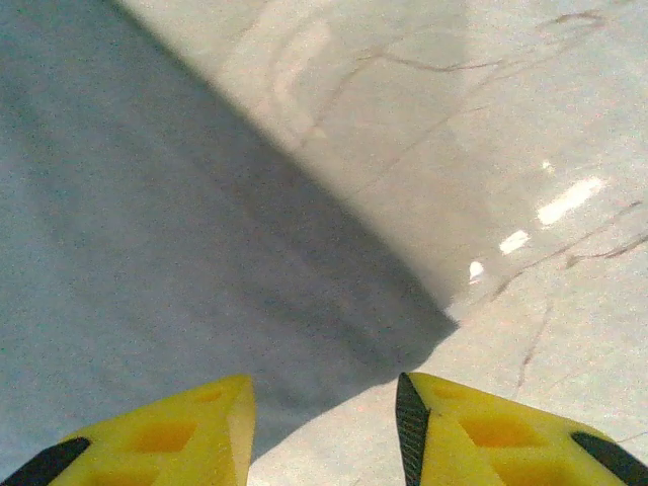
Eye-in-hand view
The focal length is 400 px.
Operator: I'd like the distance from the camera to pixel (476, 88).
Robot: roughly 3.4 inches
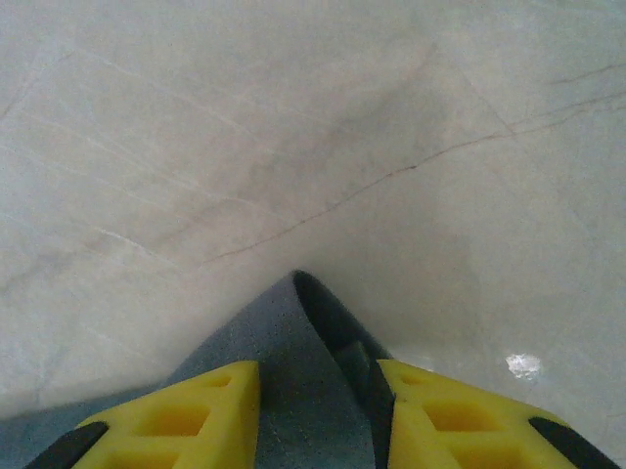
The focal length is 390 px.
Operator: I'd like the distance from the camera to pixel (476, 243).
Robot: roughly 3.7 inches
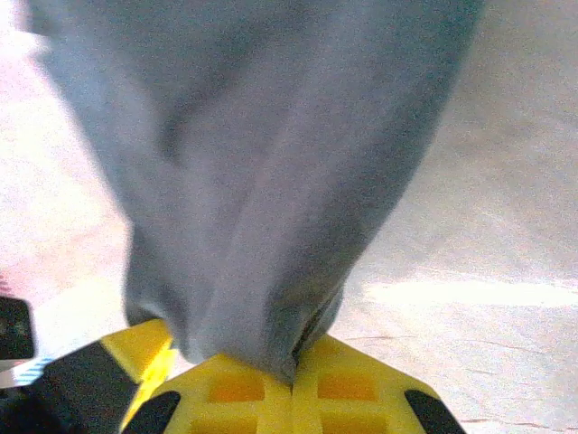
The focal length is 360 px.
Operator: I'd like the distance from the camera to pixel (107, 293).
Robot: roughly 13.6 inches
